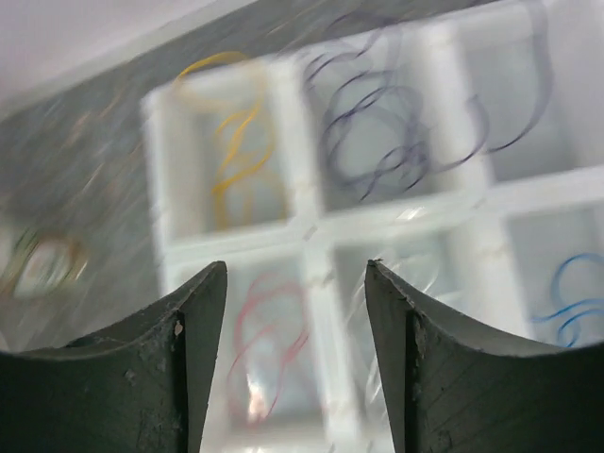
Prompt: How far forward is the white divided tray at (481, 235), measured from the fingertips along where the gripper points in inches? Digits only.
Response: 2.9

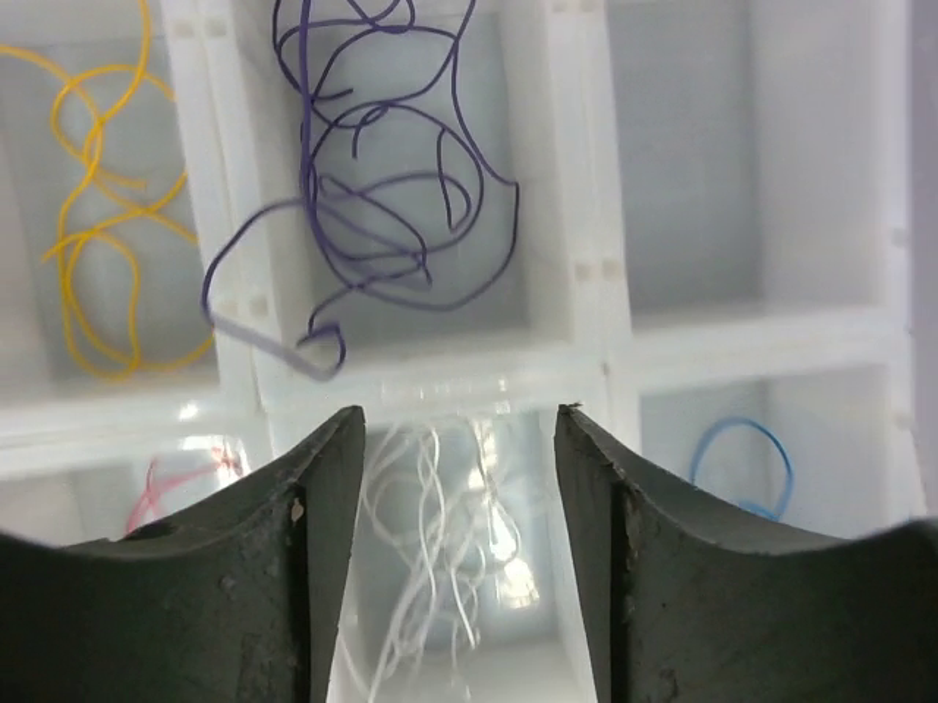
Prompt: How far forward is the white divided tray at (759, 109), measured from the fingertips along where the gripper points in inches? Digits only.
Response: 7.0

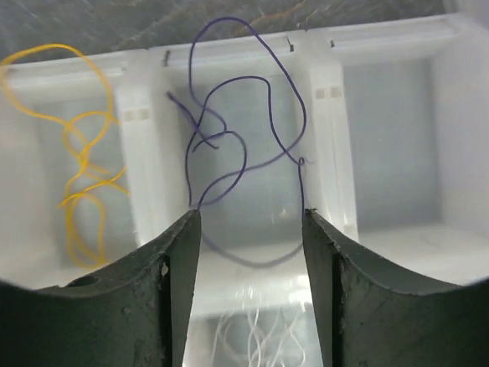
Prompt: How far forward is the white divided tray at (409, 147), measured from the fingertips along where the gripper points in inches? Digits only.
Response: 4.7

